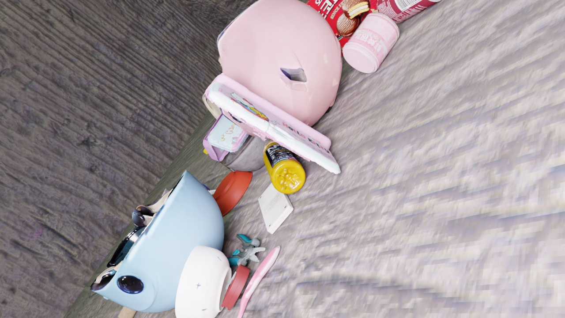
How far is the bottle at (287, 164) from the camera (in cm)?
69.3
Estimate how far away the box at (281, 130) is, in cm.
57.2
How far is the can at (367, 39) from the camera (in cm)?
67.4
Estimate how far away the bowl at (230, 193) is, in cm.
90.1
